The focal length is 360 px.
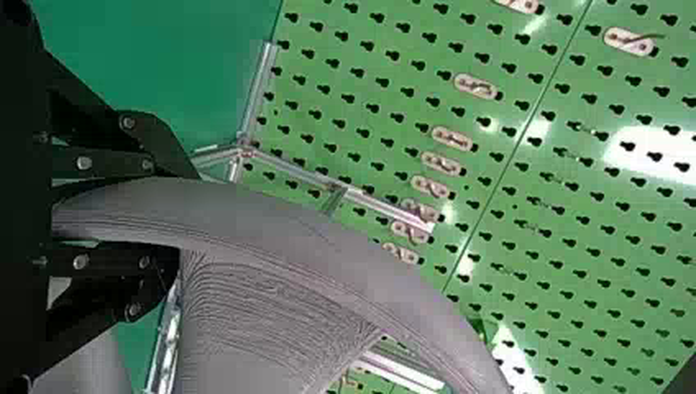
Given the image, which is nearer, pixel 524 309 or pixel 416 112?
pixel 416 112

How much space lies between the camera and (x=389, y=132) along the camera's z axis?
675 mm

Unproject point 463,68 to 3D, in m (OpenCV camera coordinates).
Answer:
(0.208, -0.235, 0.630)

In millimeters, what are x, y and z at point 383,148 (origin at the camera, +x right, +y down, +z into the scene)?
(70, -99, 684)

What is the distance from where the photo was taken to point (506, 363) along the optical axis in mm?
760

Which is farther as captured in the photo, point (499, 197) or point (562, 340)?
point (562, 340)

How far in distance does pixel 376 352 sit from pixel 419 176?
1.414ft

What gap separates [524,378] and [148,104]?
2.854ft

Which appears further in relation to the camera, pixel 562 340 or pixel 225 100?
pixel 562 340

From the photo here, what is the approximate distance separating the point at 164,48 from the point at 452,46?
0.467m

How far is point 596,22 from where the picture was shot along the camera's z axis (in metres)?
0.584

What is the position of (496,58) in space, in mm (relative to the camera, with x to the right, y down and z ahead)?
(262, -248, 618)

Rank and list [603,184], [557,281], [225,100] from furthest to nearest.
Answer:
[557,281]
[603,184]
[225,100]

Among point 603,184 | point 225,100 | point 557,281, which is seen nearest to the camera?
point 225,100

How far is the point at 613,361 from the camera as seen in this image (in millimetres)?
733

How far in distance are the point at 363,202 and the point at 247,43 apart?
349mm

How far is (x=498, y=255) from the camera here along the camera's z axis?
2.313ft

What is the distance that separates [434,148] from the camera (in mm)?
671

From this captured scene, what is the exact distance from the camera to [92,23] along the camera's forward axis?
0.308m

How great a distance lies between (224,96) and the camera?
0.586 meters

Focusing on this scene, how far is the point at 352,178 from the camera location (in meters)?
0.707

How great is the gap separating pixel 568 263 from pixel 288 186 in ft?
1.898

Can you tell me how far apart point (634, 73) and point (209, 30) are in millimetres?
683
